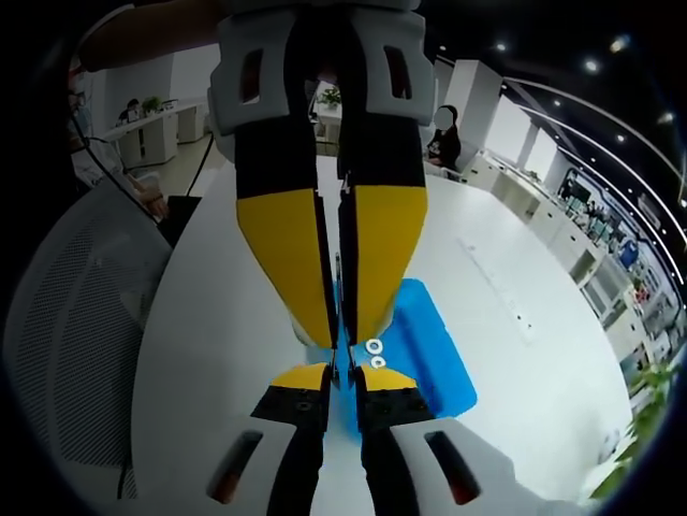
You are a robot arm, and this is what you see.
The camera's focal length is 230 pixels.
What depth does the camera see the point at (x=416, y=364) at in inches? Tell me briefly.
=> Looks like 9.3 inches.
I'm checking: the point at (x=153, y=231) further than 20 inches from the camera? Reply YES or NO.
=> NO.
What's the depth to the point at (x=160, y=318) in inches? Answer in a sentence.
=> I'd estimate 8.0 inches.
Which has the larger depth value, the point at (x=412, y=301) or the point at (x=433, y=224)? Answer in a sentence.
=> The point at (x=433, y=224), it's more distant.
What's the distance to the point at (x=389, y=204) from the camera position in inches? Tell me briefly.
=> 2.3 inches.
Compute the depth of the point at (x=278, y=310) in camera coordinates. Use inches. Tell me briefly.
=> Maybe 10.2 inches.
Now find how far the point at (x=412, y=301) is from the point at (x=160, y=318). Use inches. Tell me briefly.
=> Somewhere around 12.6 inches.
